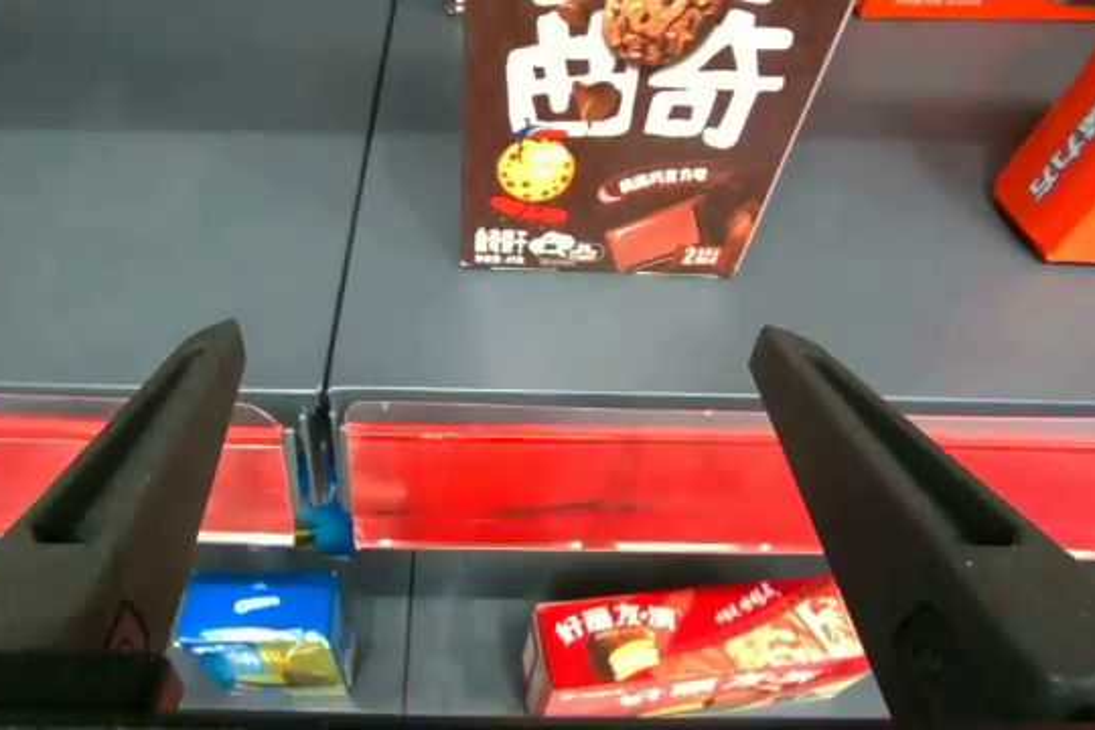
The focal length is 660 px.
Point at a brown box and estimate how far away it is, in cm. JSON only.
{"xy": [635, 102], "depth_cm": 20.3}
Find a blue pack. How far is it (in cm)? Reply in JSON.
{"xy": [266, 637], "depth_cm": 48.0}
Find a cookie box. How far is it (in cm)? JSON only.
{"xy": [722, 647], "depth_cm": 48.2}
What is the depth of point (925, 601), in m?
0.076
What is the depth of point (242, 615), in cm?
48.9
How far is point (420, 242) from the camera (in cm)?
25.4
